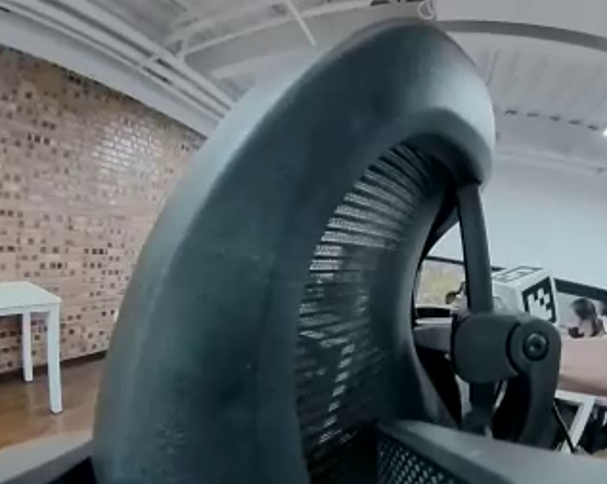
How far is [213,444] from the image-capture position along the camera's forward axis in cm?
5.9

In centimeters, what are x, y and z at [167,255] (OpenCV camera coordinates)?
(-3.2, 0.3, 6.4)

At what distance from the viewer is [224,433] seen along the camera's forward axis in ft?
0.202

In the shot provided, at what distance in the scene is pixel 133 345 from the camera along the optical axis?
58 millimetres

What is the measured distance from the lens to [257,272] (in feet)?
0.244

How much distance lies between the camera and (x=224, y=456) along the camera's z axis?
0.061 m

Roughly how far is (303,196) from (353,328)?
70 millimetres

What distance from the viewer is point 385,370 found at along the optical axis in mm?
139

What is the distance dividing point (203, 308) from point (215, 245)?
0.016m

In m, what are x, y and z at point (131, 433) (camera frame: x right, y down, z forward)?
(-0.040, 0.047, 0.052)

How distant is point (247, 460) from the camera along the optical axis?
0.215 feet

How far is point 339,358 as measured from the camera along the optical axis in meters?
0.120

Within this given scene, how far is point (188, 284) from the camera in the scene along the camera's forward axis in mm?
64

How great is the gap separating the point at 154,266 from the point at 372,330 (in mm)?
105

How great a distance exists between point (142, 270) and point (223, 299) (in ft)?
0.072

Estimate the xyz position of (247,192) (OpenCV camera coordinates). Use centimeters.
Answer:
(-1.4, -1.3, 7.3)
